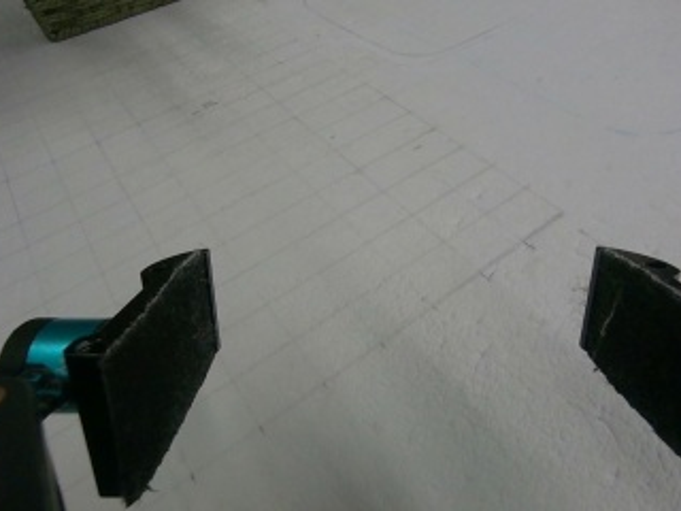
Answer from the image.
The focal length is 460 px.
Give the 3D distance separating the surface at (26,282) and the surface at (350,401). 14.8 centimetres
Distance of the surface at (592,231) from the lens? 17.9 centimetres
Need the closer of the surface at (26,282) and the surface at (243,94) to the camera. the surface at (26,282)
